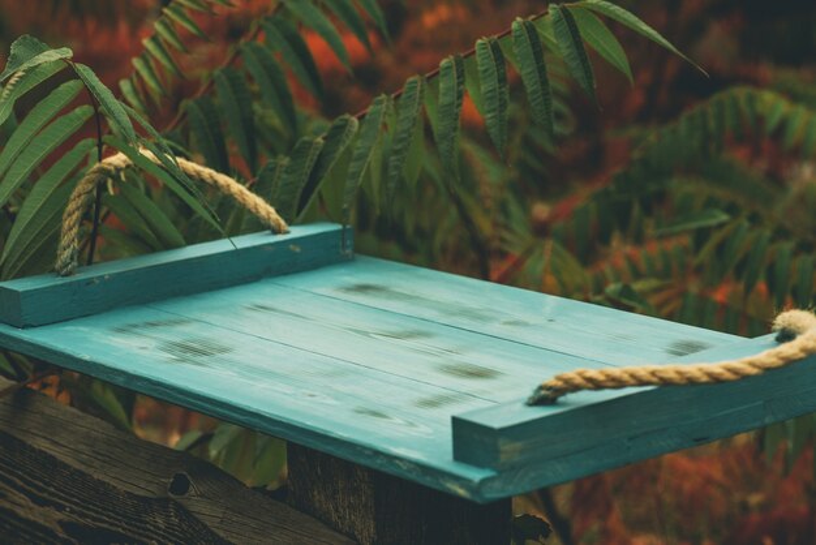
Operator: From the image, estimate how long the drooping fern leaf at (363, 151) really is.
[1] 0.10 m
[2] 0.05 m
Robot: [1]
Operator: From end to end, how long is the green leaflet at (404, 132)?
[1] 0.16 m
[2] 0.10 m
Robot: [2]
